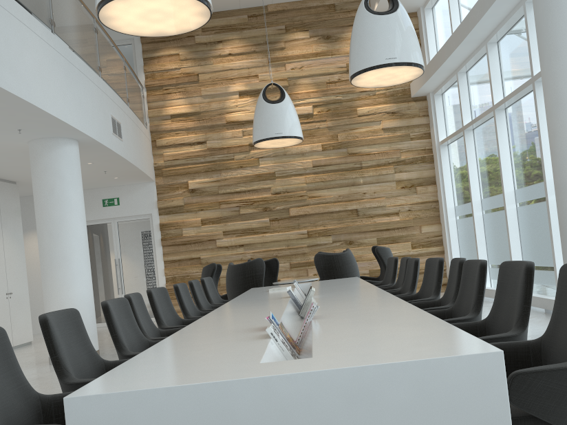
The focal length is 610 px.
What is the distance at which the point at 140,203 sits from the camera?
45.0ft

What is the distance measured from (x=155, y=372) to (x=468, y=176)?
9.91 metres

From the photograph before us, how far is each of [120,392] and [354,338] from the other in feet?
3.52

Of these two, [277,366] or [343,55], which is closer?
[277,366]

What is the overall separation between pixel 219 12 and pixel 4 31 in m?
7.96

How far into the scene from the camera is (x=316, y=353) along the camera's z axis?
7.88 ft

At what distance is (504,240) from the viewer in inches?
405

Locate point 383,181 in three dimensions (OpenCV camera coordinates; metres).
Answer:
(2.19, -0.67, 13.28)

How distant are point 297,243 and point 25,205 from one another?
6.17 metres

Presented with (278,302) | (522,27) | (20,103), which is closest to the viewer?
(278,302)

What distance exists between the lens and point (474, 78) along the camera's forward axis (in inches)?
435

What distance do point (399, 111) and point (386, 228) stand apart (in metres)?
2.57

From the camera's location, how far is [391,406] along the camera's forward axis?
2.02 m

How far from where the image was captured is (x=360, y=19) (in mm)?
7016

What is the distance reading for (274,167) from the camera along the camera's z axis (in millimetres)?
13479

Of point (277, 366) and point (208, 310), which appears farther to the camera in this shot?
point (208, 310)

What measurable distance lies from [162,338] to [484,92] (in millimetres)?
8063

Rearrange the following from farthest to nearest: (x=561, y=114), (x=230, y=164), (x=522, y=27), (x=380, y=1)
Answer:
(x=230, y=164) → (x=380, y=1) → (x=522, y=27) → (x=561, y=114)

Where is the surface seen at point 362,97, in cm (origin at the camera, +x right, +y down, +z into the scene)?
(175, -251, 1344)

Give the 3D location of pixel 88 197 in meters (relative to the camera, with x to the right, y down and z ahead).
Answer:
(-4.34, -0.32, 13.81)

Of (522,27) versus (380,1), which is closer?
(522,27)

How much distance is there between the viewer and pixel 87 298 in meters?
8.56

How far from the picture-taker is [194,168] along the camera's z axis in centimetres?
1361
